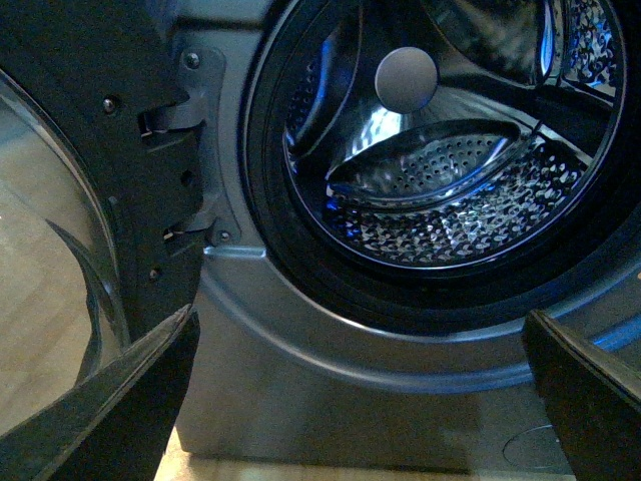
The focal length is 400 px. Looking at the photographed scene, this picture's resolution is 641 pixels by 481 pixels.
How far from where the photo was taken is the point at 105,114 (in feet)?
0.72

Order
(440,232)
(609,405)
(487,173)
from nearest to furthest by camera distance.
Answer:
1. (609,405)
2. (440,232)
3. (487,173)

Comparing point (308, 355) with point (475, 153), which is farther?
point (475, 153)

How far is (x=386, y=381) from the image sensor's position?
1.474 feet

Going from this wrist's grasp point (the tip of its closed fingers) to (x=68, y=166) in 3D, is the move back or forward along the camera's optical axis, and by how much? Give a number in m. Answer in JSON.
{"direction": "forward", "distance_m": 0.102}

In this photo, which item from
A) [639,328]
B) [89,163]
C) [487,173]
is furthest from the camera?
[487,173]

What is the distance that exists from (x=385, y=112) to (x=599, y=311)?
1.564 feet

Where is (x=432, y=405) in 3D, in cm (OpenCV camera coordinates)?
(13.4, 19.0, 47.5)

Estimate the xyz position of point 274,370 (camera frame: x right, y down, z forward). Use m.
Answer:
(-0.051, 0.140, 0.452)

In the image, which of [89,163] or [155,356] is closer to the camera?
[155,356]

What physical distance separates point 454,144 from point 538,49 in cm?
19.9

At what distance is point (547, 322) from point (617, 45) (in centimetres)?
35.3

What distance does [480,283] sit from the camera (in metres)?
0.45

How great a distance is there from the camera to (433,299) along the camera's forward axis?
44.0 cm

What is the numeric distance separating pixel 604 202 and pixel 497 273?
12.4 cm

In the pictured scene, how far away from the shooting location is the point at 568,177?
2.015 feet

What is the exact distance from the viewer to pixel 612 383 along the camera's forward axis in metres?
0.07

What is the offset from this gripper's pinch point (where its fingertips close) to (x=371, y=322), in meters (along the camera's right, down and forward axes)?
(0.044, 0.062, 0.323)

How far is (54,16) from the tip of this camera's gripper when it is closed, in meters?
0.20

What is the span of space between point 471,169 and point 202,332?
593mm

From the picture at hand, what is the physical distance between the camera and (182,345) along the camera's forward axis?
88mm

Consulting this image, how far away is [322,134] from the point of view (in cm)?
74.6

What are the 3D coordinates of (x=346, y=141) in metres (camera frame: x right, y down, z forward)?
(0.049, -0.197, 0.755)

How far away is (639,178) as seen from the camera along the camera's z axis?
1.144ft

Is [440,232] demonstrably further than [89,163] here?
Yes

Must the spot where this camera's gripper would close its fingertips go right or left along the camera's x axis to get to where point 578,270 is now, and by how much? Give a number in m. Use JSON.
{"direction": "right", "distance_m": 0.241}
